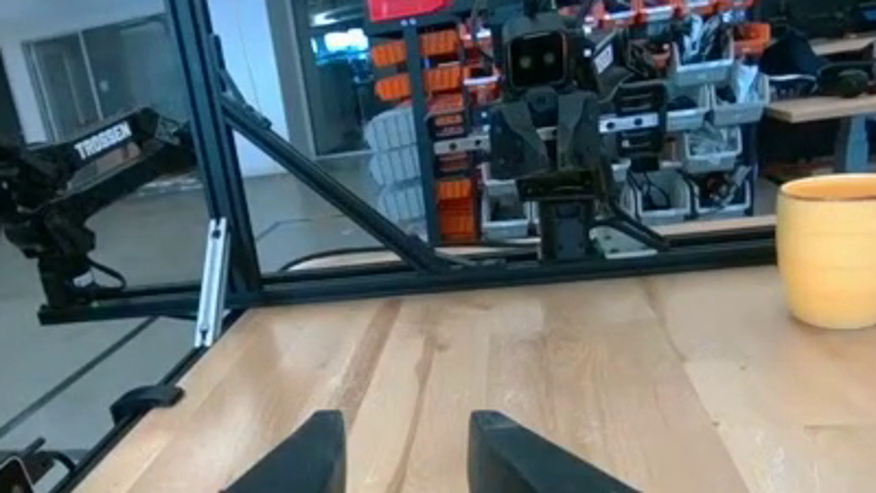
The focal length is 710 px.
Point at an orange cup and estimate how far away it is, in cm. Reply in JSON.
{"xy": [848, 213], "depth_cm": 48.9}
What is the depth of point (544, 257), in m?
0.749
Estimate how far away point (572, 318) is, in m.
0.634
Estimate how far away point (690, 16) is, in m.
2.036
